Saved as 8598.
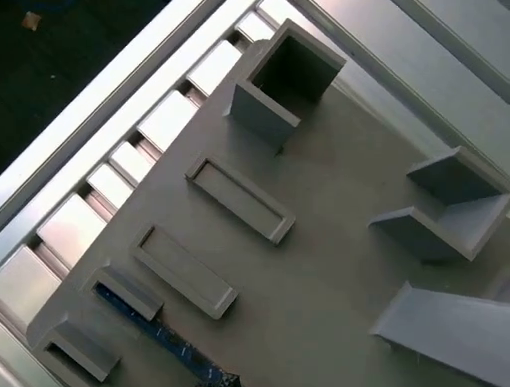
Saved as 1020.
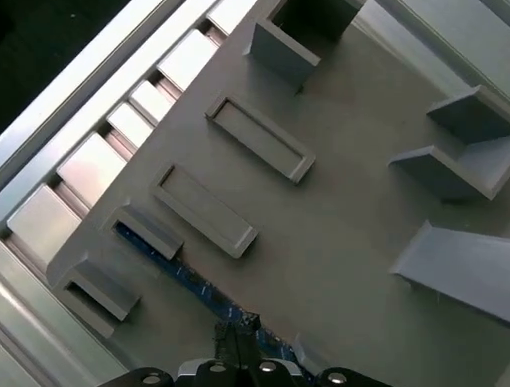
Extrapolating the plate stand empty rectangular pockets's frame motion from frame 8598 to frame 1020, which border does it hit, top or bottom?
Top.
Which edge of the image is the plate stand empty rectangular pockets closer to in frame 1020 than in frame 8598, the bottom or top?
Top.
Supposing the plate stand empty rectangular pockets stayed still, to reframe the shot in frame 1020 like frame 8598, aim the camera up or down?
Up.
